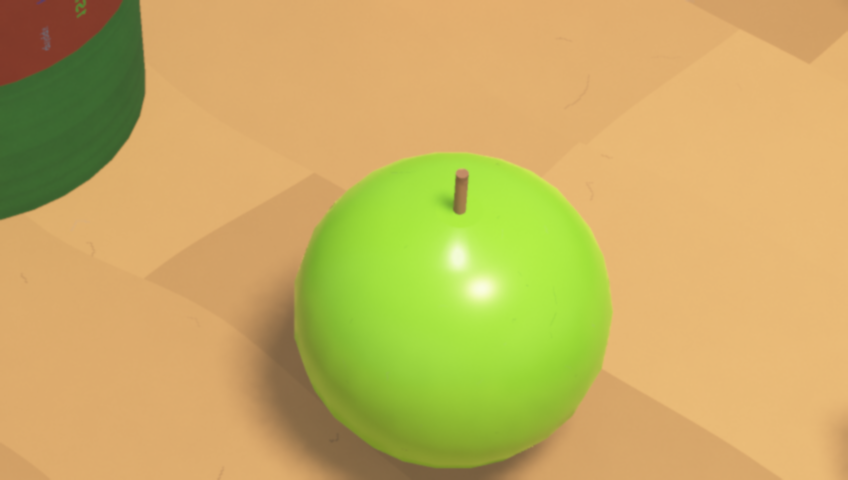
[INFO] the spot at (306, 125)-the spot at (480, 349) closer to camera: the spot at (480, 349)
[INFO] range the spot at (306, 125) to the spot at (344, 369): 0.11m
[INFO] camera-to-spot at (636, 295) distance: 0.48m
